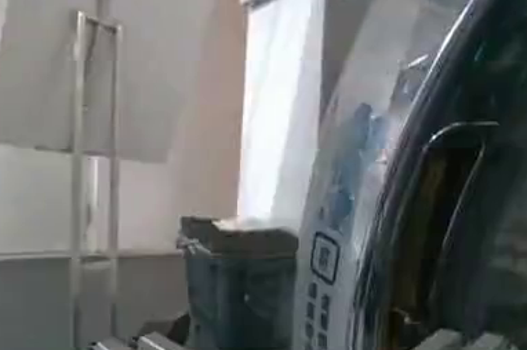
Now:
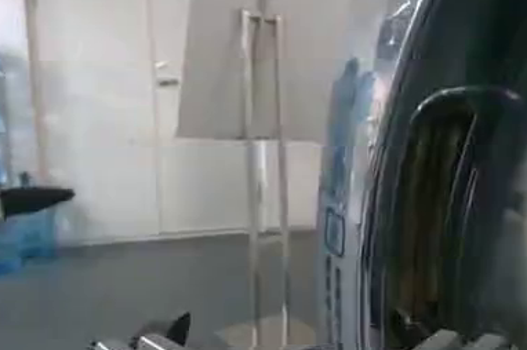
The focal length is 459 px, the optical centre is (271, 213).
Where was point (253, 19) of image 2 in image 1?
[89, 23]
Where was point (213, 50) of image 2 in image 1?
[39, 47]
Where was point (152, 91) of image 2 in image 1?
out of view
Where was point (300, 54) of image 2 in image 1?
[141, 68]
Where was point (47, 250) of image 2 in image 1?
out of view
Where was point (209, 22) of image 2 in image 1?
[35, 15]
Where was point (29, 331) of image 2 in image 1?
out of view
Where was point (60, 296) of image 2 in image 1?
out of view
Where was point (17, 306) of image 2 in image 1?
out of view
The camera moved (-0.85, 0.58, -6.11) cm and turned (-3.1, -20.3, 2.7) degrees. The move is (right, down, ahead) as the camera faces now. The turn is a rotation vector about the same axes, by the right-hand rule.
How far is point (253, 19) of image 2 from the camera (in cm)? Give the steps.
Same point in image 1: (89, 23)
Lens distortion: small
Corrected for the turn = (89, 23) rotated by (3.1, 20.3, -2.7) degrees = (250, 13)
Parallax in y = 13 - 19 = -6 px, too small to triangulate
Depth by eye: about 137.2 cm
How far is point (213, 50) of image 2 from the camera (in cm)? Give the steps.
Same point in image 1: (39, 47)
Lens distortion: small
Corrected for the turn = (39, 47) rotated by (3.1, 20.3, -2.7) degrees = (209, 44)
Parallax in y = 44 - 50 = -6 px, too small to triangulate
Depth by eye: about 133.8 cm
